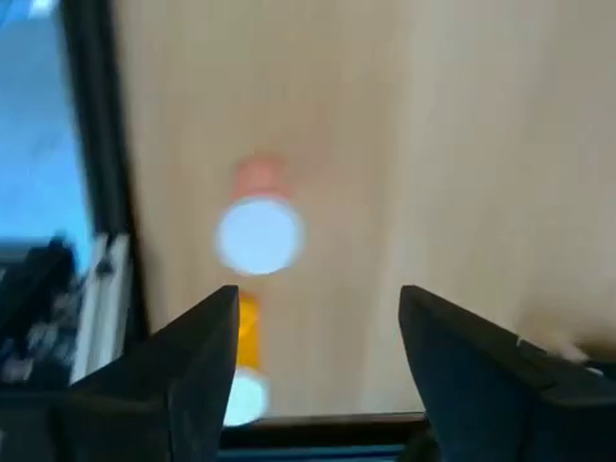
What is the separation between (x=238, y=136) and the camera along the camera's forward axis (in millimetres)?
174

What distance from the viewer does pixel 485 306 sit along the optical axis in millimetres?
233

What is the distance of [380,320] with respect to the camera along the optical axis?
0.231 metres

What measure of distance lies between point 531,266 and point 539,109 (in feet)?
0.277

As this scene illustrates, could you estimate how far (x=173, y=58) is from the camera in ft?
0.519

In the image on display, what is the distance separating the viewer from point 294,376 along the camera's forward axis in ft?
0.789

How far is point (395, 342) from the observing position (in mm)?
239

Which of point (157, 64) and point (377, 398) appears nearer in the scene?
point (157, 64)

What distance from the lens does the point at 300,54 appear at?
162 millimetres

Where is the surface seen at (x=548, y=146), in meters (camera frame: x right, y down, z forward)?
(0.107, -0.038, 0.189)

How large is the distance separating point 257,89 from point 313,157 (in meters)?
0.037

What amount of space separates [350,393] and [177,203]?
0.155 metres

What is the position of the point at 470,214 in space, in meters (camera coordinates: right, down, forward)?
(0.079, -0.008, 0.206)

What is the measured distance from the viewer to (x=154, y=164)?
0.579ft

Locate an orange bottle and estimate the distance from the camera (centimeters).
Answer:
(258, 231), 12.9 centimeters

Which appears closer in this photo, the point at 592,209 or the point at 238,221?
the point at 238,221

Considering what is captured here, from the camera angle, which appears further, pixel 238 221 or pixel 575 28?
pixel 575 28

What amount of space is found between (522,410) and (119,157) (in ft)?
0.583
